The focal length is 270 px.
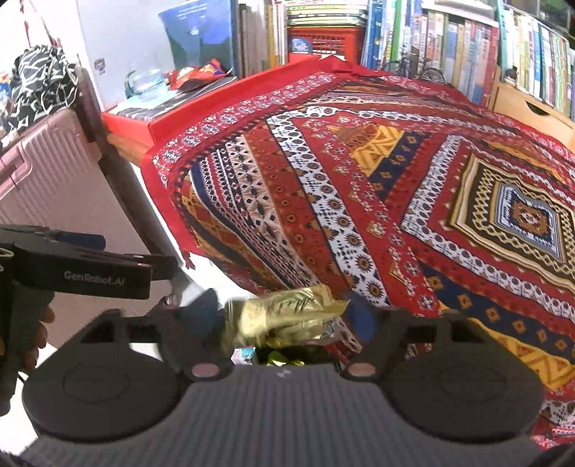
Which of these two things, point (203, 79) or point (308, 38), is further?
point (308, 38)

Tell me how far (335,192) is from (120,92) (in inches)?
23.05

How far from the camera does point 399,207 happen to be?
0.848 ft

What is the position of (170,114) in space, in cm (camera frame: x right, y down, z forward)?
(-18.7, -18.8, 38.1)

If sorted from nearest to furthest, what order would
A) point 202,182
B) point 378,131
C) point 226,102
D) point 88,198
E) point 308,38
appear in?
point 202,182, point 378,131, point 226,102, point 88,198, point 308,38

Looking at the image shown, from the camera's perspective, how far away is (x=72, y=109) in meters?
0.427

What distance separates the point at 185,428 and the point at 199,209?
30.2 centimetres

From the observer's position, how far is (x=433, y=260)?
21.2cm

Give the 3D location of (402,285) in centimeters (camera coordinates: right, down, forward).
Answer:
(9.7, 4.6, 20.2)

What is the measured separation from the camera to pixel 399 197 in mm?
267

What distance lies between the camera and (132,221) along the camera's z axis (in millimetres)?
725

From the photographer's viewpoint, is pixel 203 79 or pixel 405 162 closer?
pixel 405 162

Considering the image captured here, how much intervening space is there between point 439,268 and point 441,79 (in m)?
0.587

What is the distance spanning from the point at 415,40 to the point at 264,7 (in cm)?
40.0

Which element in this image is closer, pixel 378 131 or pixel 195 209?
pixel 195 209

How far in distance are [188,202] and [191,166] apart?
4.7 cm

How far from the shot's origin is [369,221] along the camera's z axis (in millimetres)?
250

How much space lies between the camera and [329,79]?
0.528 metres

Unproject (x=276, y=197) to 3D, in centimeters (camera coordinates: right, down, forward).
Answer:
(-0.9, -3.4, 28.0)

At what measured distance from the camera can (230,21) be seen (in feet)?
1.404

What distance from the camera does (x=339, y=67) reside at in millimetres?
569

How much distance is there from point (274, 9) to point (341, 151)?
546 millimetres

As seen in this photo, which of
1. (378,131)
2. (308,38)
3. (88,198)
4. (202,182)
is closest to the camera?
(202,182)
